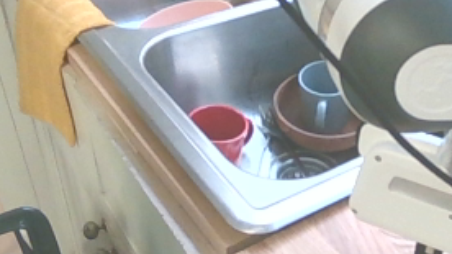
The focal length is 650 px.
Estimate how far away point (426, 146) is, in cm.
45.5
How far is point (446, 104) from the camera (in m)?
0.336
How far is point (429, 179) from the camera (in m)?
0.450
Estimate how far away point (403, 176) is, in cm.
46.3
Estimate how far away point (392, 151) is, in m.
0.456
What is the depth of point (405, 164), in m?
0.454
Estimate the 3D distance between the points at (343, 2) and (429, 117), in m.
0.076
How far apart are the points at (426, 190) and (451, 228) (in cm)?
3.2
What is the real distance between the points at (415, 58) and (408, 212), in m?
0.182
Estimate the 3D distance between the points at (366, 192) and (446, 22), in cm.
19.7
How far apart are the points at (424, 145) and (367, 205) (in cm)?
6.7
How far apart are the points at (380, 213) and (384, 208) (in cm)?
0.6
